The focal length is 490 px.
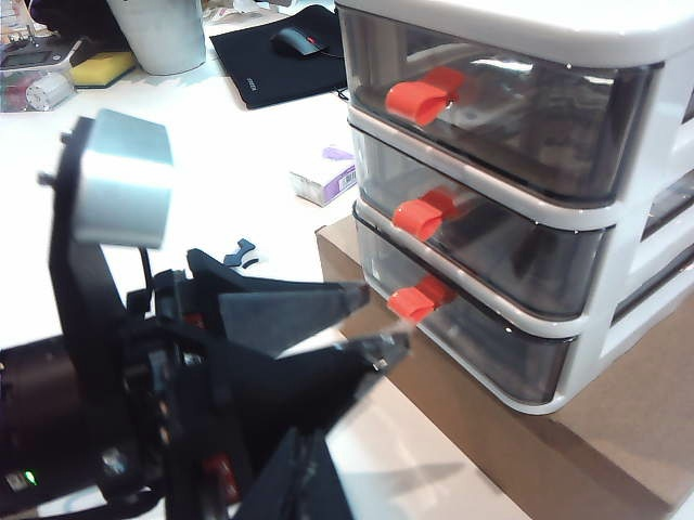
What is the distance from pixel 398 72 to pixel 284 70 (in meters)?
0.640

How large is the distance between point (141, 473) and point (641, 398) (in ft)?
0.653

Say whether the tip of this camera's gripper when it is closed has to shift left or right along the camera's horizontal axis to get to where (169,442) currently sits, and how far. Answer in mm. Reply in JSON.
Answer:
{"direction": "left", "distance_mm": 42}

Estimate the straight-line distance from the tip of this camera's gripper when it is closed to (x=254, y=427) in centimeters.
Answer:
7.1

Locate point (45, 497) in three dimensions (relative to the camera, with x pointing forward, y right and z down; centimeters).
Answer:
(15.5, -9.7, 7.5)

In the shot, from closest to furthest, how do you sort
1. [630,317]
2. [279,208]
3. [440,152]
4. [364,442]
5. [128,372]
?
[128,372], [440,152], [630,317], [364,442], [279,208]

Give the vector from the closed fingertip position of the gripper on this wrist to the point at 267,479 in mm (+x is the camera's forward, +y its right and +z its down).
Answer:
(-13, -5, 0)

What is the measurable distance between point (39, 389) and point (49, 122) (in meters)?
0.764

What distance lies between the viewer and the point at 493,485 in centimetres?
28.1

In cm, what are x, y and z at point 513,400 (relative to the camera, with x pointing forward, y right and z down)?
(21.4, 6.9, 6.2)

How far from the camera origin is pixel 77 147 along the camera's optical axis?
12.6 centimetres

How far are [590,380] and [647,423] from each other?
2.6 cm

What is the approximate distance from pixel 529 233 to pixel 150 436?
13.8cm

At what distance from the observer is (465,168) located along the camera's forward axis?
177 mm

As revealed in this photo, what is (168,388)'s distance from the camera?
0.478 ft

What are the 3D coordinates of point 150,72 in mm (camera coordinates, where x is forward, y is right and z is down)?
(897, -367, -338)

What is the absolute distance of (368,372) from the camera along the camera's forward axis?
0.190 meters

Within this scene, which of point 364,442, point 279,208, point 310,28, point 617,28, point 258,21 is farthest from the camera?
point 258,21

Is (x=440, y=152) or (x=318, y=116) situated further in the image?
(x=318, y=116)

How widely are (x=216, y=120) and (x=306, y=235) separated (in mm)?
328

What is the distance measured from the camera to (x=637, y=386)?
219 millimetres

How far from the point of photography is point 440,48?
0.566 feet

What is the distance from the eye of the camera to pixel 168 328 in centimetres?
17.1

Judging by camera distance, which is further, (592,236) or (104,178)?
(592,236)

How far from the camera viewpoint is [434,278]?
0.757 ft

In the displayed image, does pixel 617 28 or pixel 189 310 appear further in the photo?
pixel 189 310

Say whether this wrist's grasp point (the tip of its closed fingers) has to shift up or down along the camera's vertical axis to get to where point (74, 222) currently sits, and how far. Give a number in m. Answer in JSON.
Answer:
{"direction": "up", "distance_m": 0.046}
